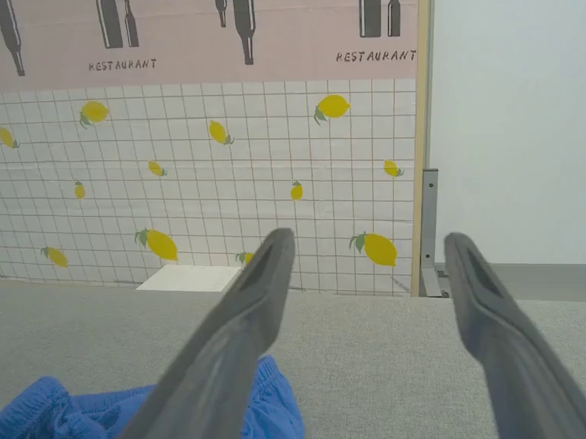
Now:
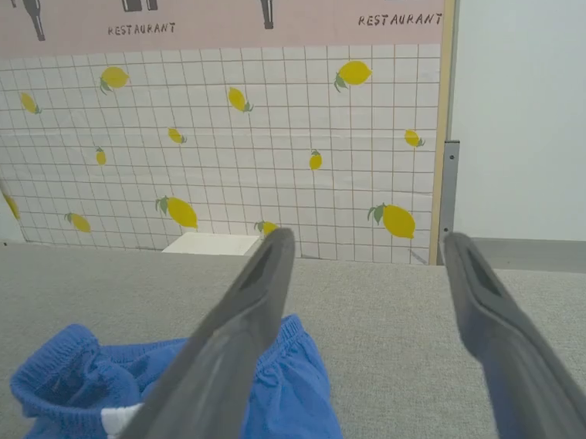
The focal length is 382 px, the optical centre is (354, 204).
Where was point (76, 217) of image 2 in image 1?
[52, 251]
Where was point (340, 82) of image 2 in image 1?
[319, 115]
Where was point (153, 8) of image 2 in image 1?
[134, 45]
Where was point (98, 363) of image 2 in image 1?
[68, 416]
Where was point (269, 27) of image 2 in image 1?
[249, 63]
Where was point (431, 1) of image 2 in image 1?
[405, 38]
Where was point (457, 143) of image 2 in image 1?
[436, 171]
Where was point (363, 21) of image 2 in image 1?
[340, 57]
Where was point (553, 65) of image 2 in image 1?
[523, 96]
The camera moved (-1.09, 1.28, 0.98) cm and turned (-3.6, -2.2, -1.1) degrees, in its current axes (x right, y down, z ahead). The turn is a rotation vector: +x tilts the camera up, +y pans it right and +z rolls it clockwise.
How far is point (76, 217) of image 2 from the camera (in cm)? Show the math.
Same point in image 1: (52, 251)
Lens distortion: too large to triangulate
Depth ≈ 111.4 cm
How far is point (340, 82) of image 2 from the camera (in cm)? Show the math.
Same point in image 1: (319, 115)
Lens distortion: small
Corrected for the turn = (319, 115) rotated by (3.6, 2.2, 1.1) degrees = (335, 89)
Shift in y = 89 - 82 = 7 px, too small to triangulate
Depth ≈ 85.4 cm
